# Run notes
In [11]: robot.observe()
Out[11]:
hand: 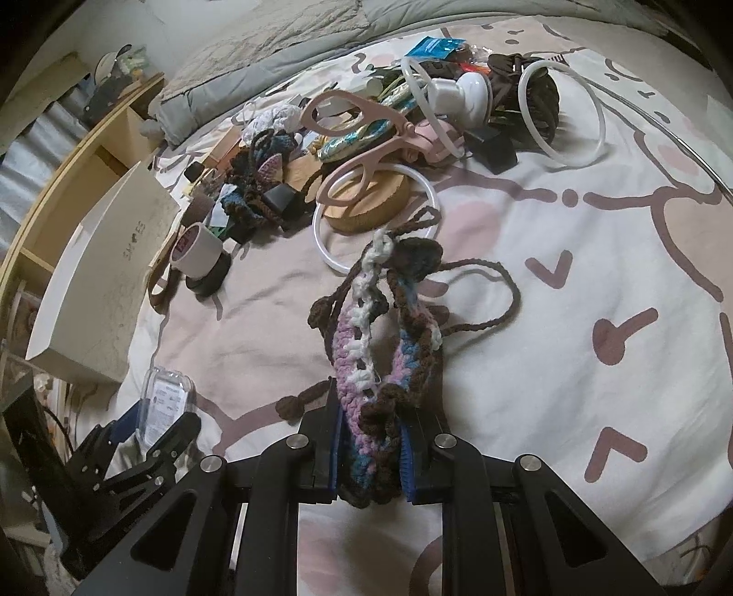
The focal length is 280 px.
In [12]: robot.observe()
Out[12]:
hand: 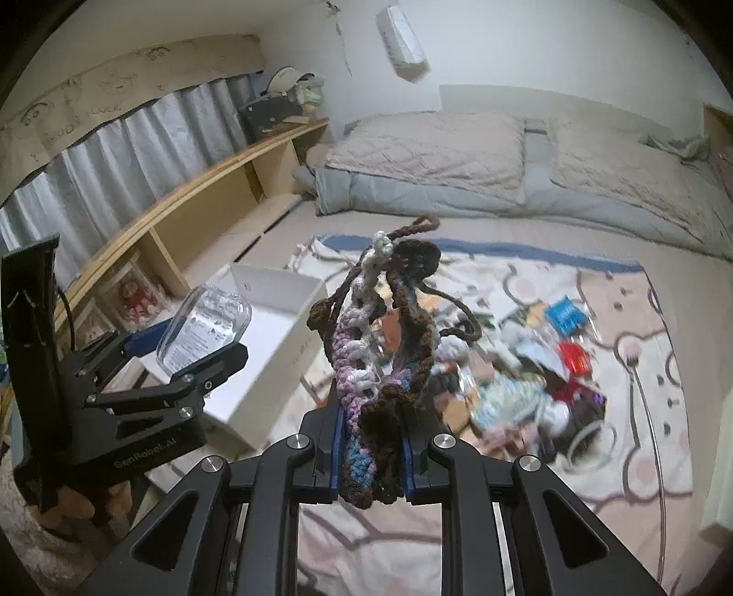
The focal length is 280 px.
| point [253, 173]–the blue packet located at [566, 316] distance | 1.221 m |
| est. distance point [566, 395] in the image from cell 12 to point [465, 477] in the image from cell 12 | 0.354 m |
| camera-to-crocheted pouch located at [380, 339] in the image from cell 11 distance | 0.136 m |
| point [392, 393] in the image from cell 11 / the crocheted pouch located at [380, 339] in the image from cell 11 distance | 0.048 m |
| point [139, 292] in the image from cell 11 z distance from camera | 0.268 m |
